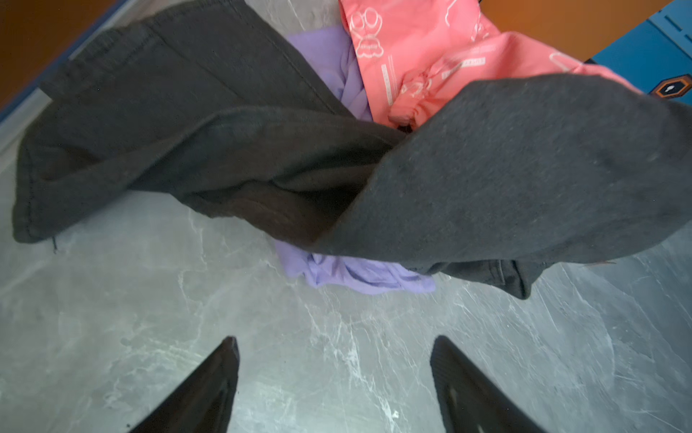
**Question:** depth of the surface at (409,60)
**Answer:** Estimated at 27.8 centimeters.

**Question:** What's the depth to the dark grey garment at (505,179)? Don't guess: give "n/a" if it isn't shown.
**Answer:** Maybe 12.5 centimeters.

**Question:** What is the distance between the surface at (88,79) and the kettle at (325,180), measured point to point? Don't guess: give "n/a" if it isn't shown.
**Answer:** n/a

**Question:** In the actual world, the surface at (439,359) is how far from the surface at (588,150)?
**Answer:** That's roughly 11.7 centimeters.

